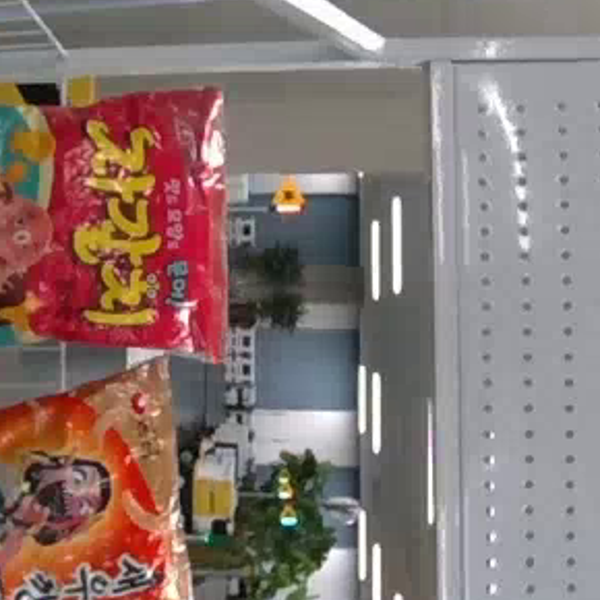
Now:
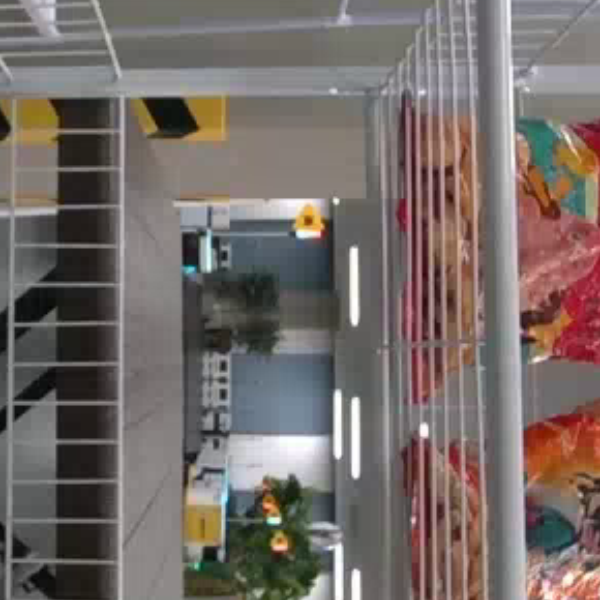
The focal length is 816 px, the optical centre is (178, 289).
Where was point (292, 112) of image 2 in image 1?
[319, 85]
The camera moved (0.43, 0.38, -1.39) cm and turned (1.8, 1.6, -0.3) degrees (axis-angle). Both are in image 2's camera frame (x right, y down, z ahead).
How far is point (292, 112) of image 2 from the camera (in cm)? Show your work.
Match in image 1: (319, 85)
Lens distortion: small
With the camera's turn undone = (319, 85) rotated by (-1.8, -1.6, 0.3) degrees = (296, 114)
Disparity in x = 296 − 292 = 4 px, too small to triangulate
Depth ≈ 157.6 cm
